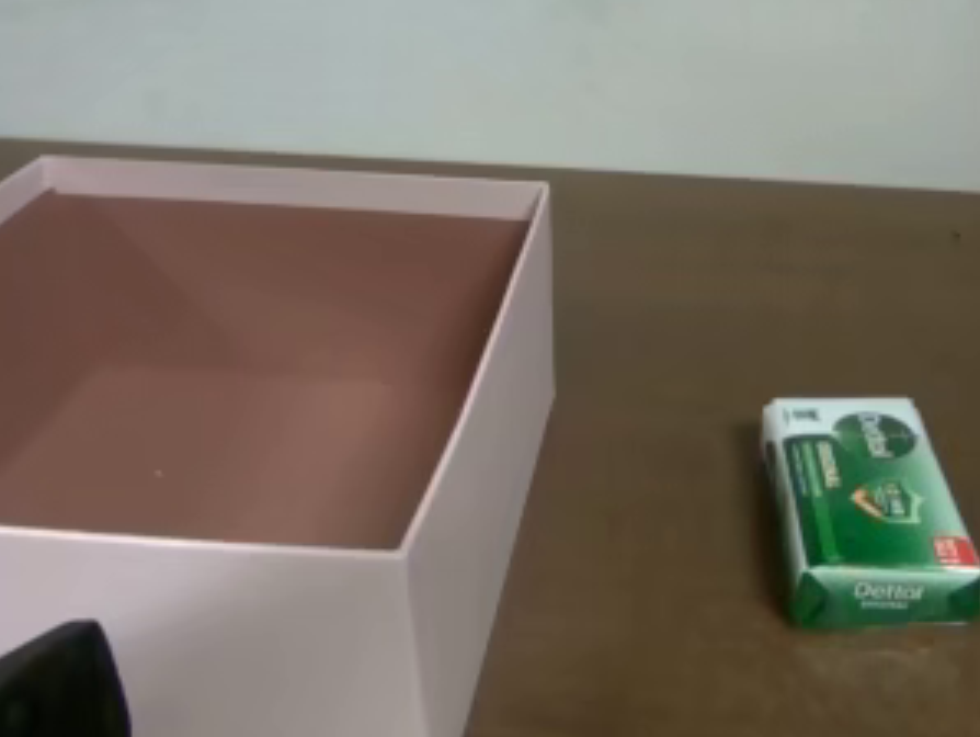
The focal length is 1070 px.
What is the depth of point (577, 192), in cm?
60.8
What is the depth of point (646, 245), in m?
0.550
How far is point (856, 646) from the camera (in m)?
0.319
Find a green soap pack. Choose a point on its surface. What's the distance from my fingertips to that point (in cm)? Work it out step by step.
Where the fingertips would meet: pixel (632, 681), depth ≈ 9.5 cm
Green soap pack: pixel (882, 554), depth ≈ 31.5 cm
Forward = object depth - fingertip depth = 31.5 - 9.5 = 22.0 cm
Right of the fingertips ≈ 7.3 cm
Down from the fingertips ≈ 4.4 cm
Straight-line distance = √(forward² + right² + down²) = √(22.0² + 7.3² + 4.4²) = 23.6 cm
